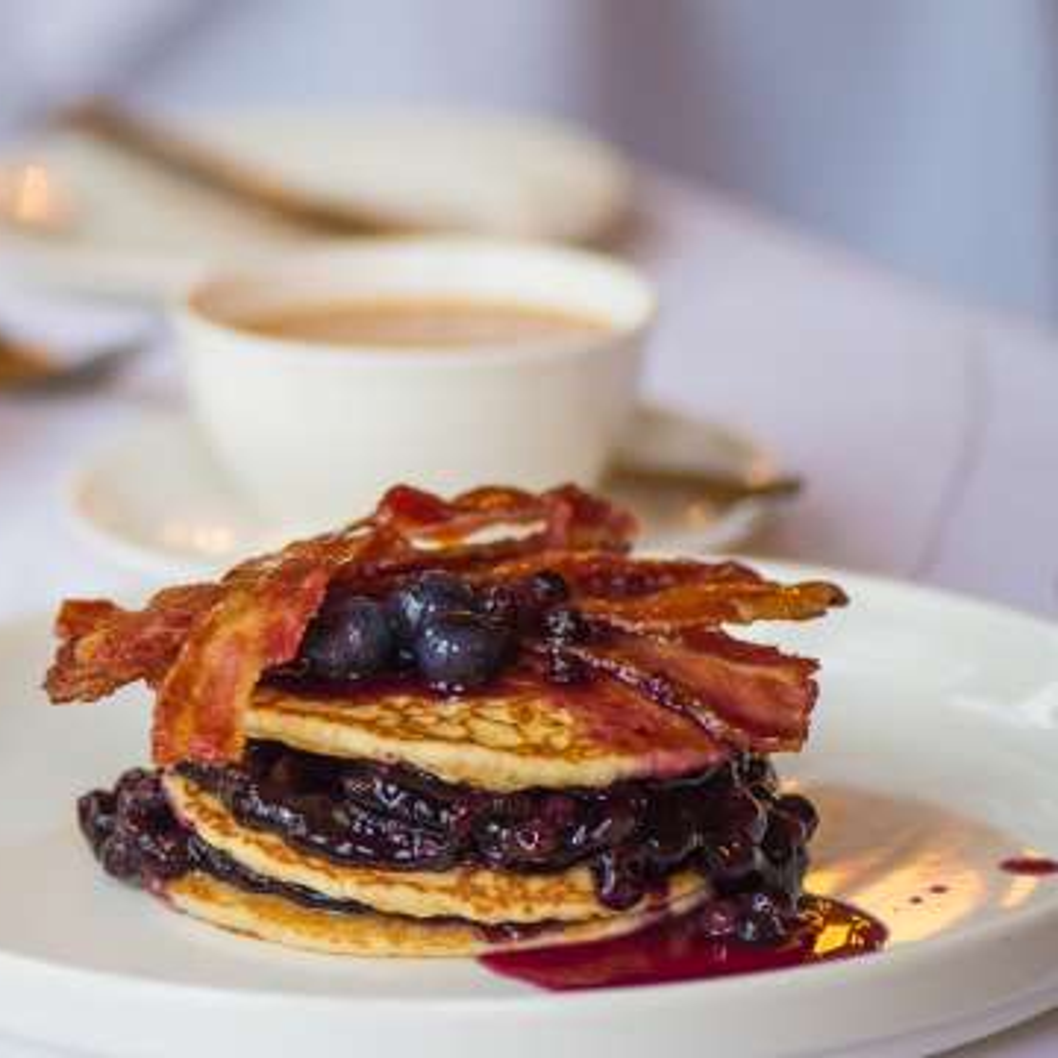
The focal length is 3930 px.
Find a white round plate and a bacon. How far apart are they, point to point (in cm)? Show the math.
White round plate: at (221, 530), depth: about 91.9 cm
Bacon: at (480, 551), depth: about 71.2 cm
Offset in the image plane: about 4.5 cm
Depth offset = 91.9 - 71.2 = 20.7 cm
Total distance = sqrt(offset in the image plane^2 + depth offset^2) = sqrt(4.5^2 + 20.7^2) = 21.2 cm
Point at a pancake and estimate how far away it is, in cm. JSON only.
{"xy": [407, 886], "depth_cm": 64.6}
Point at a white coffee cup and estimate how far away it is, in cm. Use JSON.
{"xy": [409, 392], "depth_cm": 86.5}
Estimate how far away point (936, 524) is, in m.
0.920
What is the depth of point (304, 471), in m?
0.890
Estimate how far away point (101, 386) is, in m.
1.072
